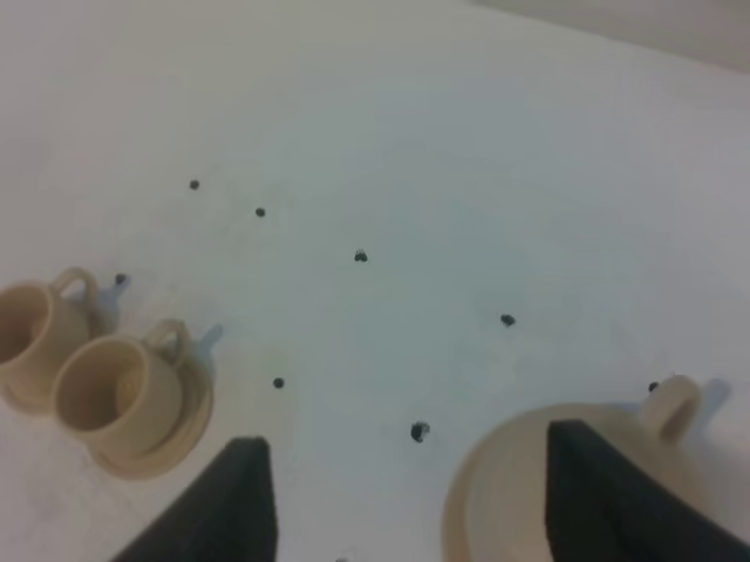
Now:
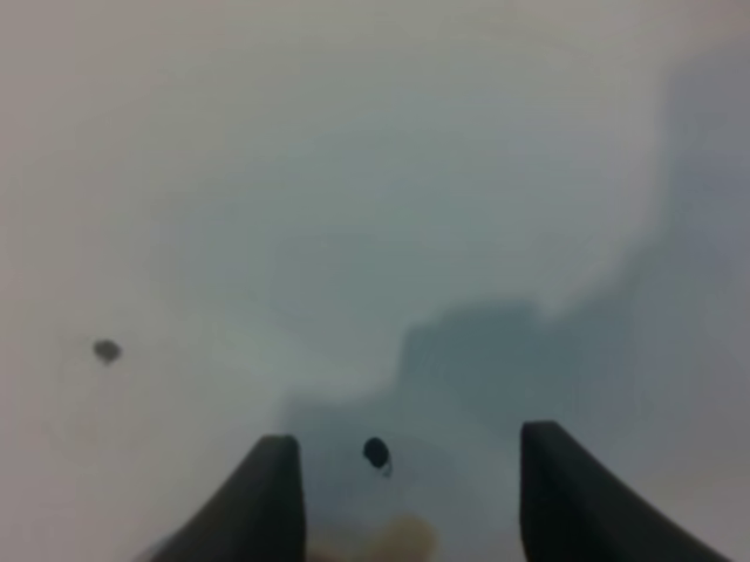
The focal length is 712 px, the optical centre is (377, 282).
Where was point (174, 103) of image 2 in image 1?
[553, 208]
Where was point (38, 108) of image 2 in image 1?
[481, 204]
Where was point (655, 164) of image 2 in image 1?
out of view
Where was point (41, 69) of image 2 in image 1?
[484, 186]
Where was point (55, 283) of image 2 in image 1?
[482, 286]
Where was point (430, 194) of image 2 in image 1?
[696, 267]
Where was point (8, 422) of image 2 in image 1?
[452, 347]
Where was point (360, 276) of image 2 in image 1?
[651, 303]
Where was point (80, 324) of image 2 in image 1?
[493, 306]
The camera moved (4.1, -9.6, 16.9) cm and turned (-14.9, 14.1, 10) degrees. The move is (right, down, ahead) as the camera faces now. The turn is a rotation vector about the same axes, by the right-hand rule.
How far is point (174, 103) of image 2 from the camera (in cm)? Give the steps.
Same point in image 1: (553, 208)
Lens distortion: small
Without the rotation = (553, 208) rotated by (14.9, -14.1, -10) degrees = (347, 0)
Shift in x = 347 - 174 = 173 px
Pixels from centre = 347 - 377 = -30 px
Depth = (focal length · move right - pixels from centre · move ahead) / shift = (712 · 4.1 - (-30) · 16.9) / 173 = (2919.2 - (-507)) / 173 = 3426.2 / 173 = 19.8 cm
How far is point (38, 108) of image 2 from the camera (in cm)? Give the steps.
Same point in image 1: (481, 204)
Lens distortion: small
Without the rotation = (481, 204) rotated by (14.9, -14.1, -10) degrees = (273, 5)
Shift in x = 273 - 38 = 235 px
Pixels from centre = 273 - 377 = -104 px
Depth = (focal length · move right - pixels from centre · move ahead) / shift = (712 · 4.1 - (-104) · 16.9) / 235 = (2919.2 - (-1757.6)) / 235 = 4676.8 / 235 = 19.9 cm
